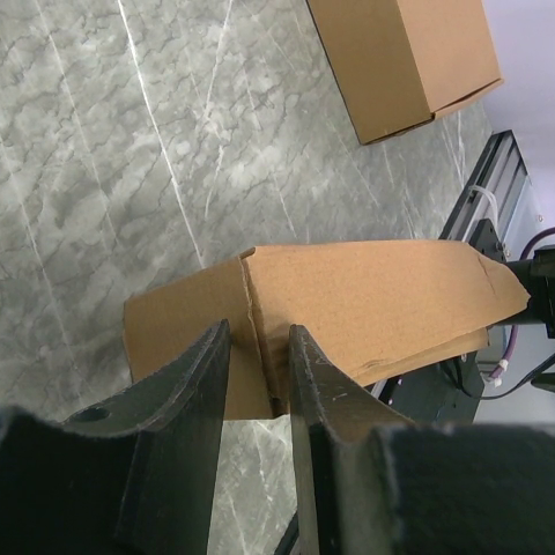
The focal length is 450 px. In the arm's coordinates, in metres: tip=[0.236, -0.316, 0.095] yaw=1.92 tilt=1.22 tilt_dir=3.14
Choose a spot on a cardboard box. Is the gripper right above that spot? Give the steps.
Cardboard box: pixel (411, 60)
Going straight down, the gripper lands at: (256, 334)
Offset right in the image ~ 0.154 m
Offset up in the image ~ 0.198 m
Image right, in the arm's axes = (cos(yaw), sin(yaw)) = (cos(1.92), sin(1.92)) = (-0.342, 0.940)
Image up, in the arm's axes = (-sin(yaw), cos(yaw)) = (-0.940, -0.342)
Move = offset right * image right + offset up * image up = 0.154 * (-0.342, 0.940) + 0.198 * (-0.940, -0.342) = (-0.239, 0.077) m
New position = tip + move = (0.236, -0.316) + (-0.239, 0.077) = (-0.003, -0.239) m
Distance to move = sqrt((-0.239)**2 + 0.077**2) = 0.251 m
Lined up (within 0.02 m)? 0.251 >= 0.02, so no
